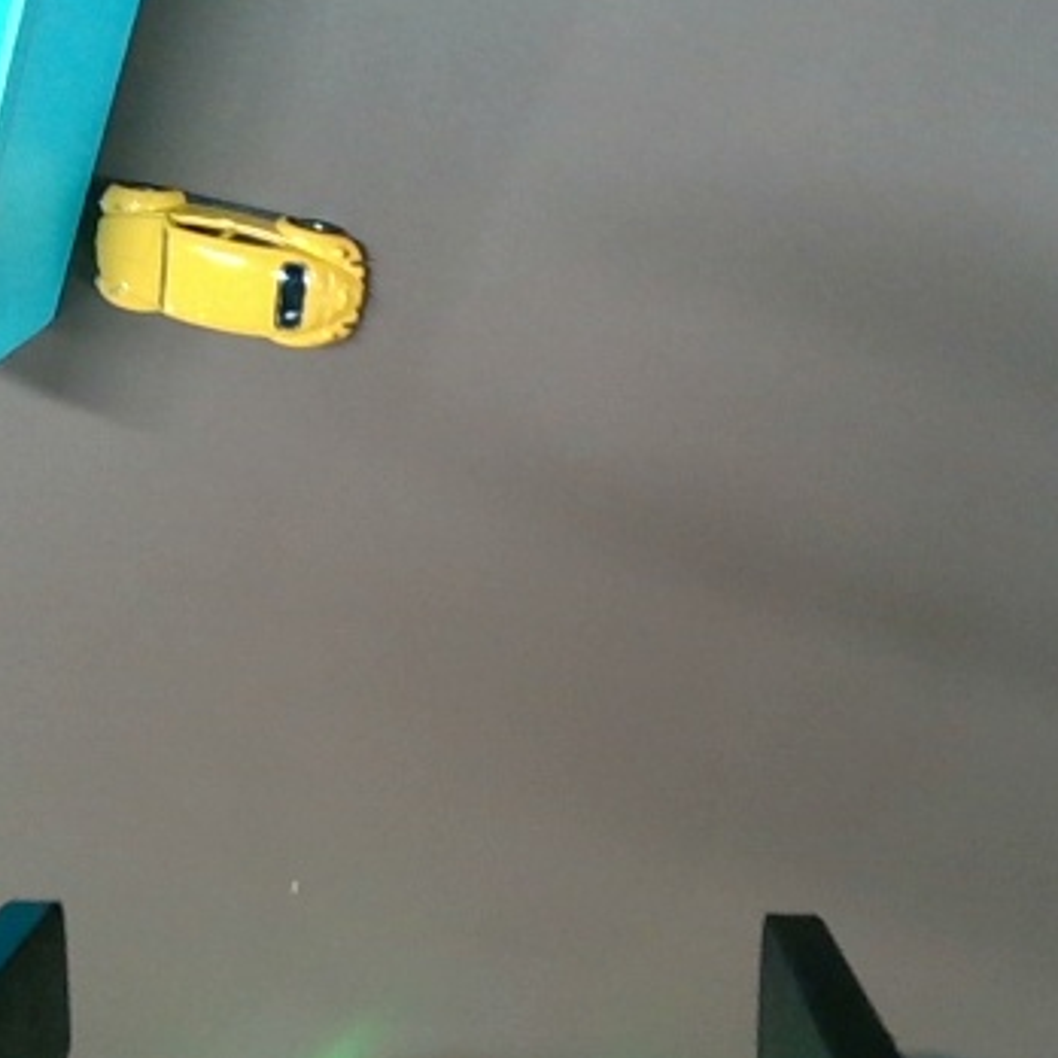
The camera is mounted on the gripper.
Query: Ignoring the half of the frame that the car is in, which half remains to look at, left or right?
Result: right
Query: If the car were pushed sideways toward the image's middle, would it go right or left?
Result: right
